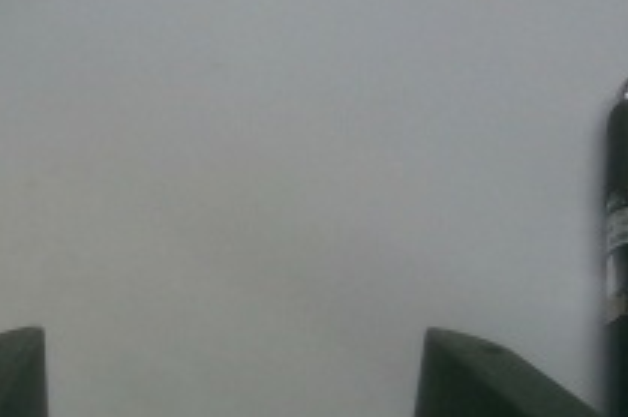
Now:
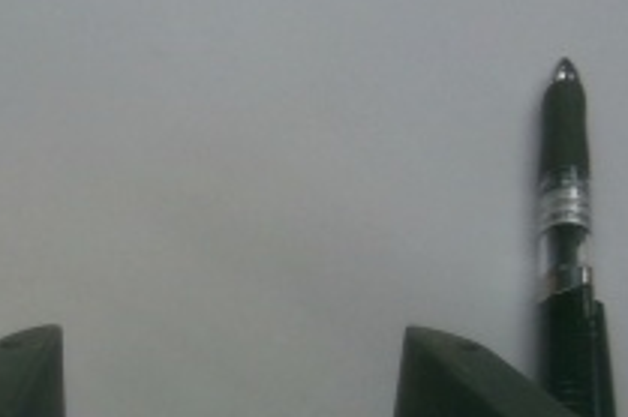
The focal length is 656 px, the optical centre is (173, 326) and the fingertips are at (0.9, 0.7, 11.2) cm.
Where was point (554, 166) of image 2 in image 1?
[622, 185]
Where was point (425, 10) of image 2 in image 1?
[484, 28]
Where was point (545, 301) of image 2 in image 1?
[613, 321]
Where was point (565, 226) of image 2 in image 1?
out of view
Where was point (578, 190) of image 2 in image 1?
out of view
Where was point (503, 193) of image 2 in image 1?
[566, 212]
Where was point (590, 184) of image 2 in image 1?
out of view
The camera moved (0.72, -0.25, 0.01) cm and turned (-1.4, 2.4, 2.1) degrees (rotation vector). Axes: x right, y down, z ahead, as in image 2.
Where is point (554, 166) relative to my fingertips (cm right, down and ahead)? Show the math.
Same point in image 1: (622, 185)
Lens distortion: small
Without the rotation = (622, 185) rotated by (1.4, -2.4, -2.1) degrees = (580, 157)
Parallax in x = 580 - 554 = 26 px
Pixels from centre = 580 - 173 = 407 px
Depth = (focal length × move right - pixels from centre × move ahead) / parallax = (656 × 0.72 - 407 × 0.01) / 26 = (472.32 - 4.07) / 26 = 468.25 / 26 = 18.0 cm
Right of the camera = (x - centre x) × depth / focal length = (554 - 173) × 18.0 / 656 = 10.5 cm
Down from the camera = (y - centre y) × depth / focal length = (166 - 326) × 18.0 / 656 = -4.4 cm
Offset = (right, down, depth) - fingertips = (10.5, -4.4, 18.0) - (0.9, 0.7, 11.2) = (9.6, -5.1, 6.8) cm
Between the fingers? no
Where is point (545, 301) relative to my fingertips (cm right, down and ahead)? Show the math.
Same point in image 1: (613, 321)
Lens distortion: small
Without the rotation = (613, 321) rotated by (1.4, -2.4, -2.1) degrees = (574, 290)
Parallax in x = 574 - 545 = 29 px
Pixels from centre = 574 - 173 = 401 px
Depth = (focal length × move right - pixels from centre × move ahead) / parallax = (656 × 0.72 - 401 × 0.01) / 29 = (472.32 - 4.01) / 29 = 468.31 / 29 = 16.1 cm
Right of the camera = (x - centre x) × depth / focal length = (545 - 173) × 16.1 / 656 = 9.1 cm
Down from the camera = (y - centre y) × depth / focal length = (301 - 326) × 16.1 / 656 = -0.6 cm
Offset = (right, down, depth) - fingertips = (9.1, -0.6, 16.1) - (0.9, 0.7, 11.2) = (8.2, -1.3, 4.9) cm
Between the fingers? no
